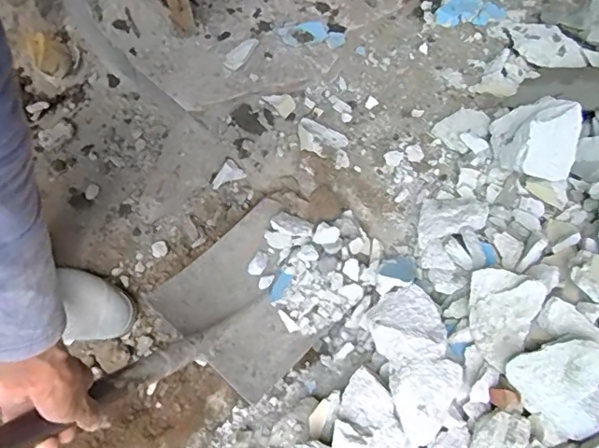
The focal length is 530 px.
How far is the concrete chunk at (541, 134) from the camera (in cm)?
87.9
